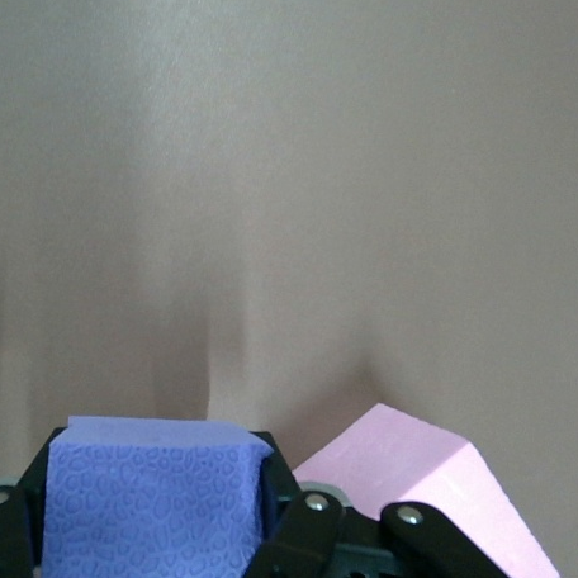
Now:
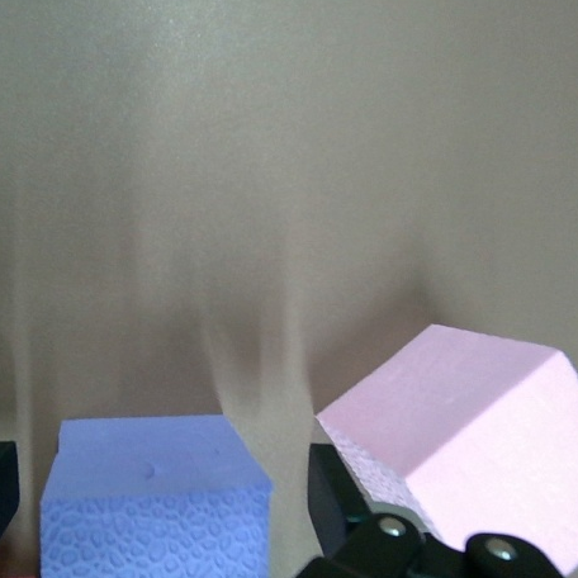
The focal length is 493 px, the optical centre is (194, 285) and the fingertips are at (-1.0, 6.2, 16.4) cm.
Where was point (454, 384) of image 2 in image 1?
[385, 466]
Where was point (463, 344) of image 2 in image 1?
[399, 426]
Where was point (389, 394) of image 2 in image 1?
[333, 471]
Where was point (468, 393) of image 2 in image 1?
[394, 476]
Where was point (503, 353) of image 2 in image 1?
[428, 438]
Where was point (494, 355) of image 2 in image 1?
[421, 440]
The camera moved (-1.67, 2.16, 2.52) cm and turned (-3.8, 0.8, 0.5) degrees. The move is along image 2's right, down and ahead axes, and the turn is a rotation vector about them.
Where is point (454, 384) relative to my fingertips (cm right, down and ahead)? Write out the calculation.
In image 1: (385, 466)
Lens distortion: small
With the camera's turn undone = (385, 466) rotated by (3.8, -0.8, -0.5) degrees = (375, 427)
Disparity in x = 375 - 454 = -79 px
Pixels from centre = 375 - 194 = 181 px
Depth = (focal length * move right - pixels from centre * move ahead) / disparity = (493 * (-1.67) - 181 * 2.52) / (-79) = (-823.31 - 456.12) / (-79) = -1279.43 / (-79) = 16.2 cm
Right of the camera = (x - centre x) * depth / focal length = (454 - 194) * 16.2 / 493 = 8.5 cm
Down from the camera = (y - centre y) * depth / focal length = (384 - 285) * 16.2 / 493 = 3.3 cm
Offset = (right, down, depth) - fingertips = (8.5, 3.3, 16.2) - (-1.0, 6.2, 16.4) = (9.5, -2.9, -0.2) cm
Between the fingers? no
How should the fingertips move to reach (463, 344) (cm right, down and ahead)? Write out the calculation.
In image 1: (399, 426)
Lens distortion: small
With the camera's turn undone = (399, 426) rotated by (3.8, -0.8, -0.5) degrees = (389, 389)
Disparity in x = 389 - 463 = -74 px
Pixels from centre = 389 - 194 = 195 px
Depth = (focal length * move right - pixels from centre * move ahead) / disparity = (493 * (-1.67) - 195 * 2.52) / (-74) = (-823.31 - 491.4) / (-74) = -1314.71 / (-74) = 17.8 cm
Right of the camera = (x - centre x) * depth / focal length = (463 - 194) * 17.8 / 493 = 9.7 cm
Down from the camera = (y - centre y) * depth / focal length = (344 - 285) * 17.8 / 493 = 2.1 cm
Offset = (right, down, depth) - fingertips = (9.7, 2.1, 17.8) - (-1.0, 6.2, 16.4) = (10.7, -4.1, 1.4) cm
Between the fingers? no
